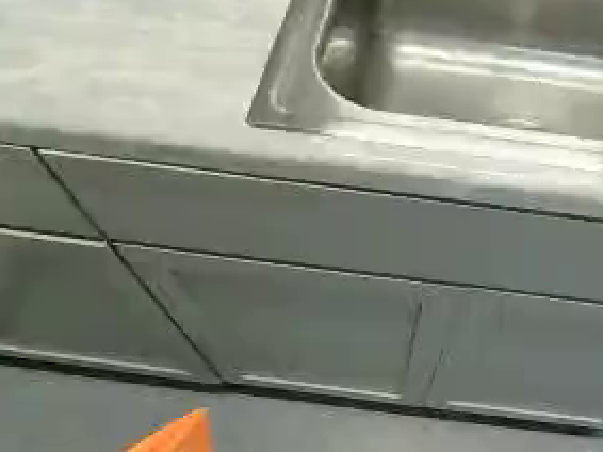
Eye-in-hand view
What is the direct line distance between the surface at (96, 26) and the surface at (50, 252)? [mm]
Roughly 302 millimeters.
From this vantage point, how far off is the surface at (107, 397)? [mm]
About 1216 millimeters.
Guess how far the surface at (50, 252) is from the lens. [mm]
745 millimeters, roughly.
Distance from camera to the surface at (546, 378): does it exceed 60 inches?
No
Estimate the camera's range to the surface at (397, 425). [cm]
Maybe 110.9 centimeters.
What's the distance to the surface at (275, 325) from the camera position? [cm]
It's about 82.9 centimeters away.
